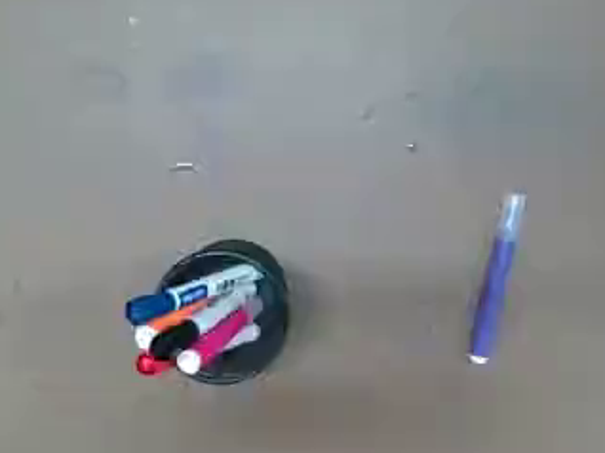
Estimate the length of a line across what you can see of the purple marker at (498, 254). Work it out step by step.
Physical size ~ 13.4 cm
Edge pixels: (476, 361), (512, 192)
Size in pixels = sqrt((512 - 476)**2 + (361 - 192)**2) = 173 px
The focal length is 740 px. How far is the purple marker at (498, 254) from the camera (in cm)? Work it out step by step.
Distance = focal length * physical size / size in pixels = 740 * 13.4 / 173 = 57.3 cm
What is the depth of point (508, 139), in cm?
55.1
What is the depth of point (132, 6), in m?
0.542
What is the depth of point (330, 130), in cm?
55.3
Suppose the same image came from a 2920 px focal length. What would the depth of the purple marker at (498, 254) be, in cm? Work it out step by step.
Distance = focal length * physical size / size in pixels = 2920 * 13.4 / 173 = 226.2 cm
